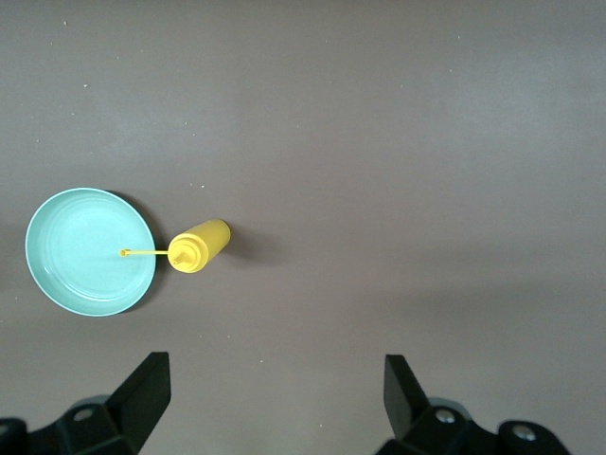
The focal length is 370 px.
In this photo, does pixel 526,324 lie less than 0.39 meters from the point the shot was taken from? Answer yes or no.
No
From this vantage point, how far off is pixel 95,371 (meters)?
~0.605 meters
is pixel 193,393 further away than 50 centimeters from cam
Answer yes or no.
Yes
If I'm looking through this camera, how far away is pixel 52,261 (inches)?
~22.3 inches
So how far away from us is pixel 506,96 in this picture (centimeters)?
~52.7 centimeters
